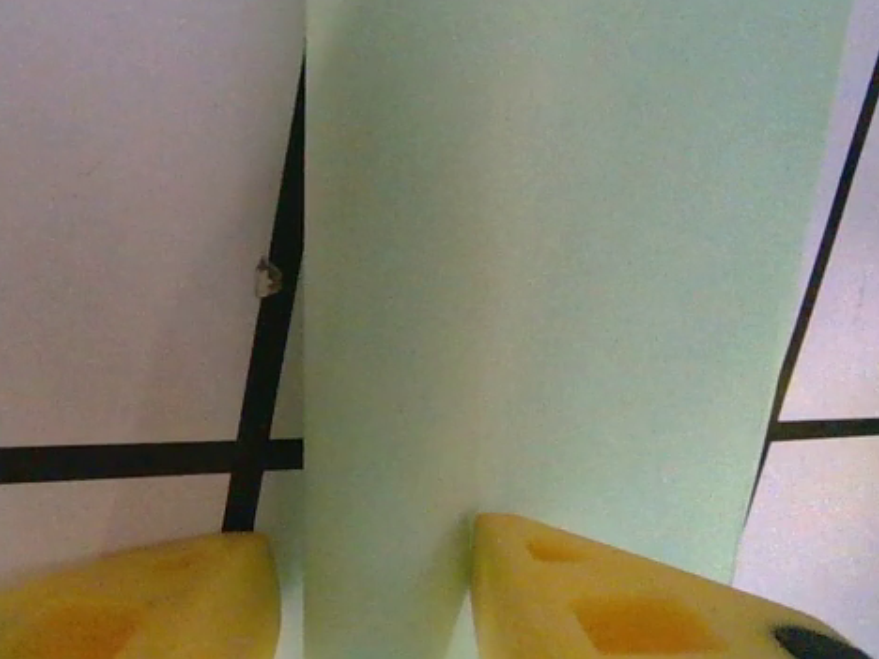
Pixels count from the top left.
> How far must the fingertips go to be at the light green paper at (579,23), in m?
0.068 metres
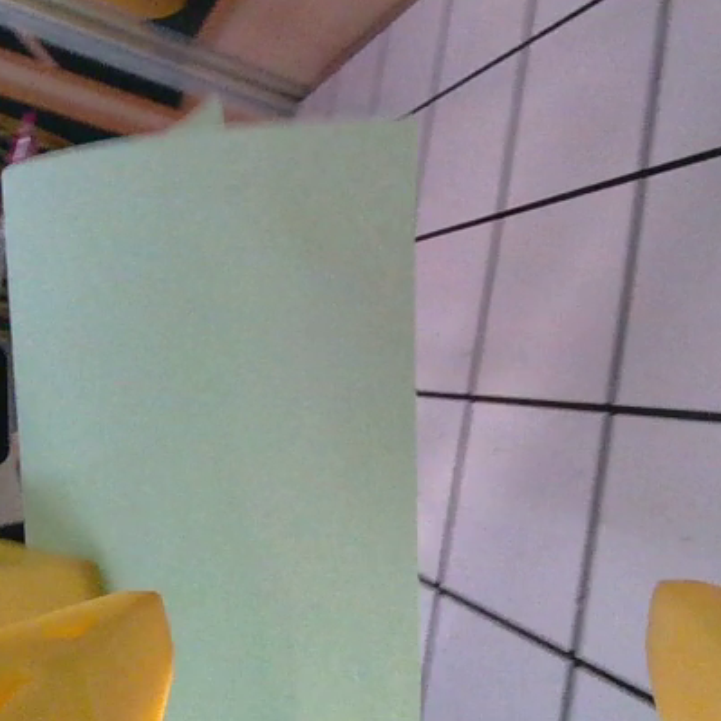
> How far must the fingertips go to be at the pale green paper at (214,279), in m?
0.086 metres
